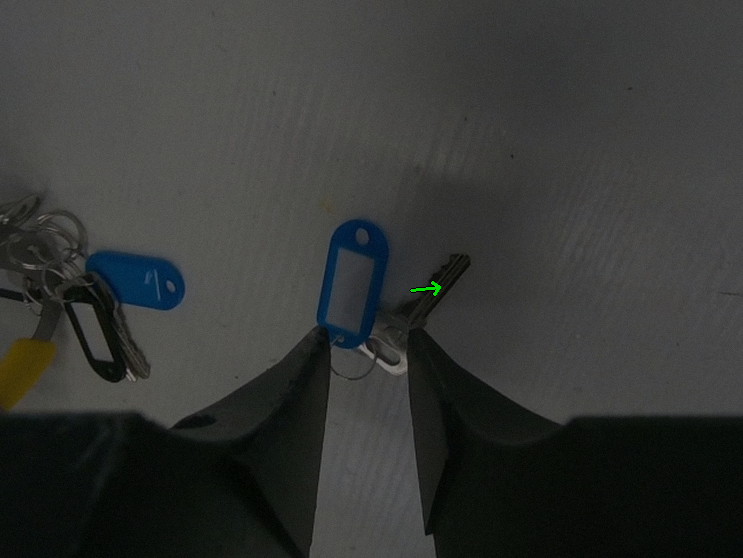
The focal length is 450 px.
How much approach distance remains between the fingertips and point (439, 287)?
0.016 m

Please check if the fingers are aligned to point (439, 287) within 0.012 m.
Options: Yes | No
No

